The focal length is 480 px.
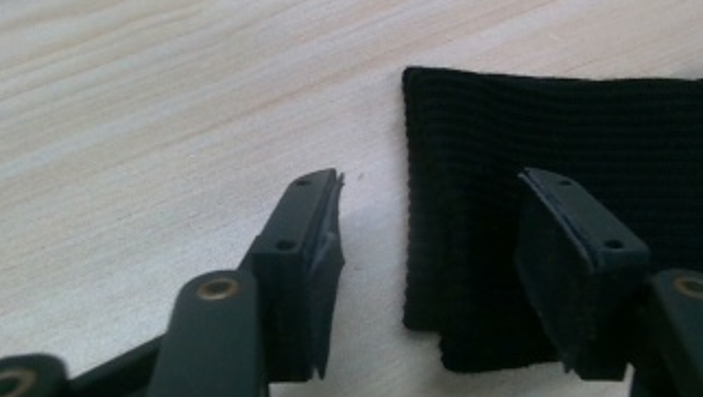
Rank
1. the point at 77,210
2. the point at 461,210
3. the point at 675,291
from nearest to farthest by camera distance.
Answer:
the point at 675,291, the point at 461,210, the point at 77,210

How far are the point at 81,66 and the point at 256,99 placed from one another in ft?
0.162

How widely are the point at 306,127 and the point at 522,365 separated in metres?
0.082

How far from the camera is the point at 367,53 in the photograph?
0.466 ft

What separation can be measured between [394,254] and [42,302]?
83 millimetres

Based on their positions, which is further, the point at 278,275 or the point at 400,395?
the point at 400,395

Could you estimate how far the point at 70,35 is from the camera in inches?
5.46

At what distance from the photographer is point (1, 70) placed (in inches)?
5.28

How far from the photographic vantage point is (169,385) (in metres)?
0.055

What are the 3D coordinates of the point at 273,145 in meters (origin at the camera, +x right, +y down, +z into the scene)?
(-0.021, -0.015, 0.131)

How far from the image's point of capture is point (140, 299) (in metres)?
0.117

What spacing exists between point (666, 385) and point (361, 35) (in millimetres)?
119

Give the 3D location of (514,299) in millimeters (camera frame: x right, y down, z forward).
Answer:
(34, 21, 98)

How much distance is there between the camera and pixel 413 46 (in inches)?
5.66

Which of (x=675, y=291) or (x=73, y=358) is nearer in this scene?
(x=675, y=291)

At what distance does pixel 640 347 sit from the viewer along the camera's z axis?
0.066 m

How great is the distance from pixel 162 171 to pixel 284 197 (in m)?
0.053

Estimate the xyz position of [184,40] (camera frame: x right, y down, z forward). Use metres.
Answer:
(-0.049, -0.046, 0.140)

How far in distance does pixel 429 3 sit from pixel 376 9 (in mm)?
18

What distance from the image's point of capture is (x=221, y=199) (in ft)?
0.413

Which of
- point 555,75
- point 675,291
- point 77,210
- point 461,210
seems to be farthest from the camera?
point 555,75

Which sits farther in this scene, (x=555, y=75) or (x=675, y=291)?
(x=555, y=75)

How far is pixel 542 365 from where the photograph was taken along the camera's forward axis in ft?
0.348
